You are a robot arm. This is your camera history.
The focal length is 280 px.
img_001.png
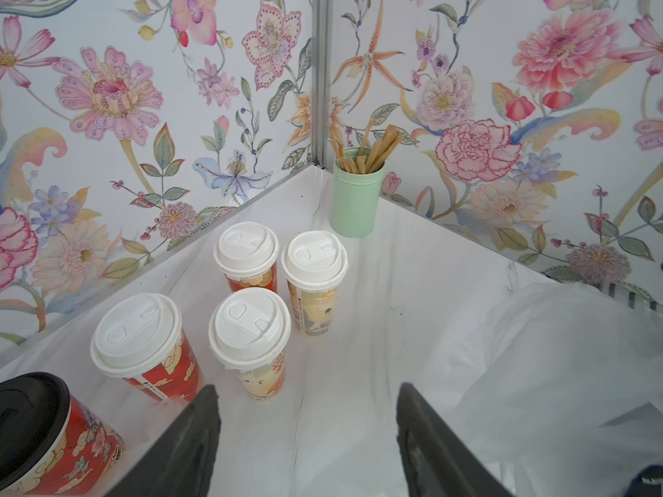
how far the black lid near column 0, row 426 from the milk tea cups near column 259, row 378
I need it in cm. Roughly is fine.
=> About 22 cm
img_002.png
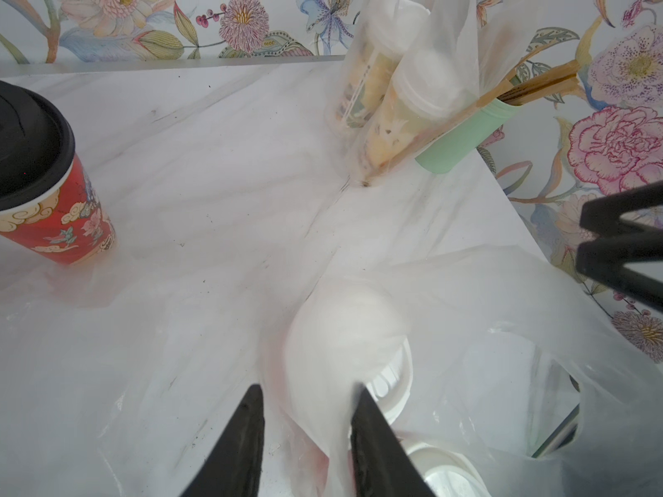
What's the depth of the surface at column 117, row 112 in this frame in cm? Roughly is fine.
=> About 36 cm
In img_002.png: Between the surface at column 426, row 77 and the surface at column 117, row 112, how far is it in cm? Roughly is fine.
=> About 40 cm
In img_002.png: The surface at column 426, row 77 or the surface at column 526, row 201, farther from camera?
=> The surface at column 526, row 201
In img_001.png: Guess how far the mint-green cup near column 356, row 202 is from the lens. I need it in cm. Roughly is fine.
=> About 57 cm
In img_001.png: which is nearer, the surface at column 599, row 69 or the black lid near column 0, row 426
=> The black lid near column 0, row 426
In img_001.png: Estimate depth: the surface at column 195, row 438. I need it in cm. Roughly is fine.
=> About 7 cm
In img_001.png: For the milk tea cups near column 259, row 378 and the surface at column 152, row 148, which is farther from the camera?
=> The surface at column 152, row 148
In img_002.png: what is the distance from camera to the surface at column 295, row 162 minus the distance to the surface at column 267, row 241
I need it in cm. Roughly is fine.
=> About 6 cm
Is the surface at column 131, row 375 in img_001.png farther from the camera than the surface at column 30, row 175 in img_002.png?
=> Yes
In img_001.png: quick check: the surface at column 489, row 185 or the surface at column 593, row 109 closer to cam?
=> The surface at column 593, row 109
